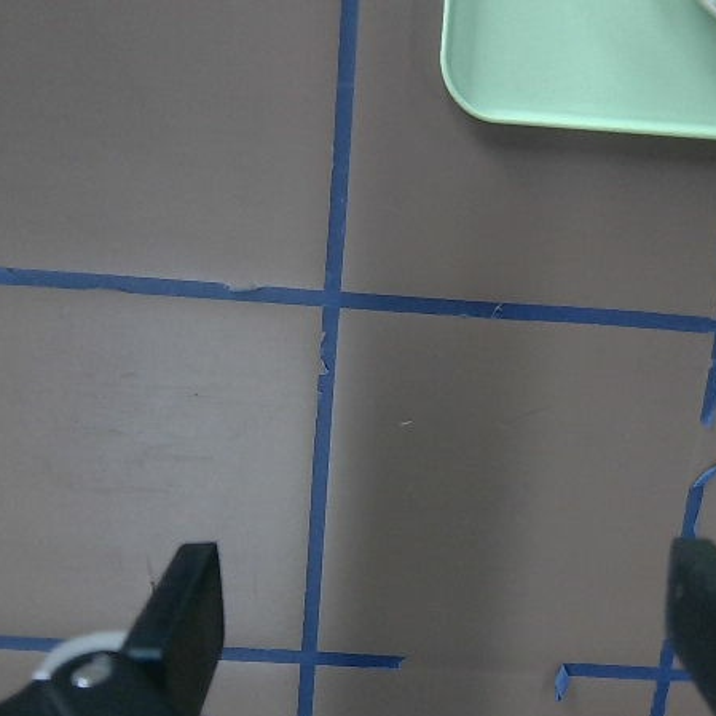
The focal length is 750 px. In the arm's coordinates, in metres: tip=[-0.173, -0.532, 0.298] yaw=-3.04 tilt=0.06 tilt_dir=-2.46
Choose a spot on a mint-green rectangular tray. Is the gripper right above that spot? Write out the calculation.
Mint-green rectangular tray: pixel (657, 67)
Where the gripper would land: (394, 359)
Gap right in the picture ≈ 0.153 m
Gap up in the picture ≈ 0.165 m
Picture right, in the arm's axes = (cos(yaw), sin(yaw)) = (cos(-3.04), sin(-3.04)) = (-0.995, -0.101)
Picture up, in the arm's axes = (-sin(yaw), cos(yaw)) = (0.101, -0.995)
Move = gap right × picture right + gap up × picture up = 0.153 × (-0.995, -0.101) + 0.165 × (0.101, -0.995) = (-0.136, -0.180) m
Target = tip + move = (-0.173, -0.532) + (-0.136, -0.180) = (-0.309, -0.712) m
Length of the move = √((-0.136)² + (-0.180)²) = 0.226 m
Lined up (within 0.02 m)? 0.226 ≥ 0.02, so no
